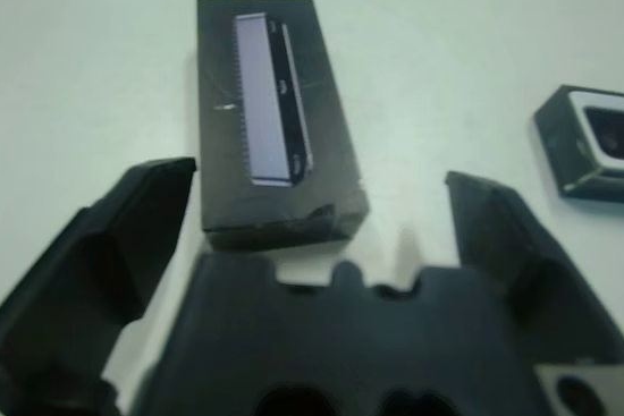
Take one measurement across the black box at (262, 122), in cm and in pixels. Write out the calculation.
True size: about 5.1 cm
Opposite edges: (200, 125), (344, 119)
Size in pixels = sqrt((344 - 200)^2 + (125 - 119)^2) = 144 px
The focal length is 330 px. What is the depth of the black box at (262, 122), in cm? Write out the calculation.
Distance = focal length * true size / size in pixels = 330 * 5.1 / 144 = 11.7 cm
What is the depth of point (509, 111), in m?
0.170
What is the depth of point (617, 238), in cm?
14.3
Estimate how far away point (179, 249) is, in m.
0.118
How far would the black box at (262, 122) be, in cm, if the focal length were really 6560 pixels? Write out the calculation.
Distance = focal length * true size / size in pixels = 6560 * 5.1 / 144 = 232.3 cm
